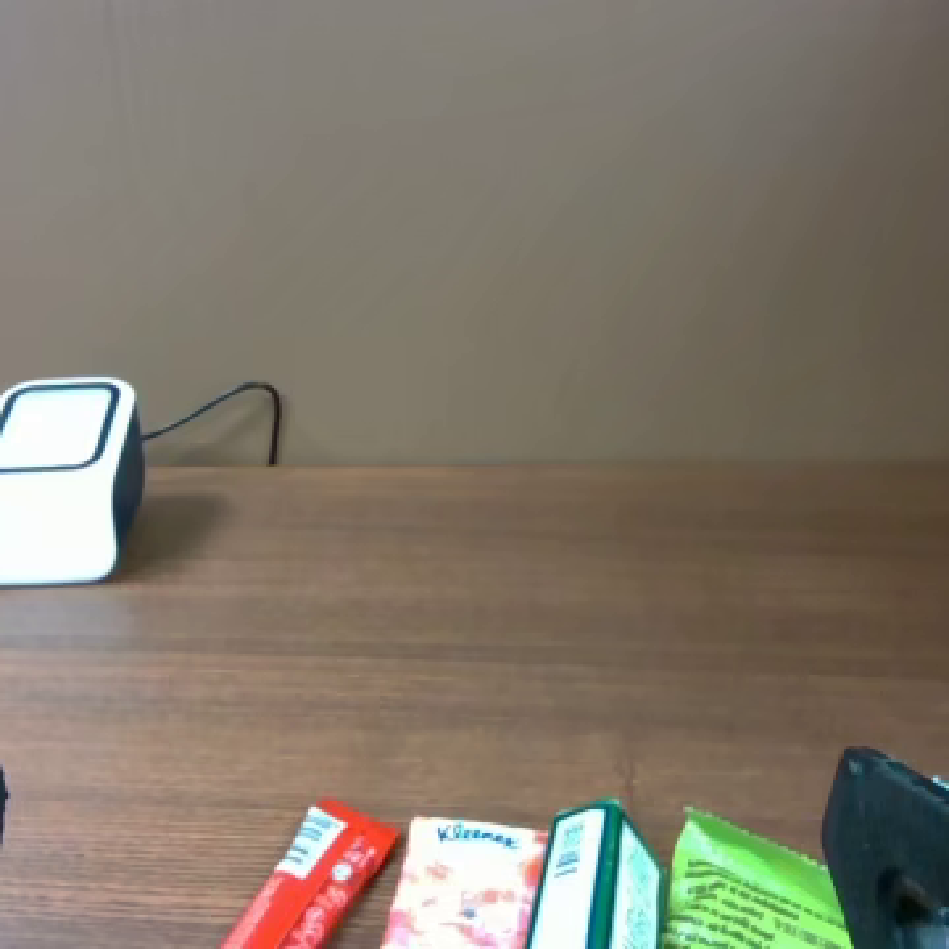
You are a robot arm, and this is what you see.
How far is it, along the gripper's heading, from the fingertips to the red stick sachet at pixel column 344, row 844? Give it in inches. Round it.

about 6 inches

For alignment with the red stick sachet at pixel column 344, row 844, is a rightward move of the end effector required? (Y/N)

N

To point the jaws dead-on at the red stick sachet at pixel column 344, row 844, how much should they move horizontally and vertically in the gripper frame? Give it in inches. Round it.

left 1 inch; down 7 inches

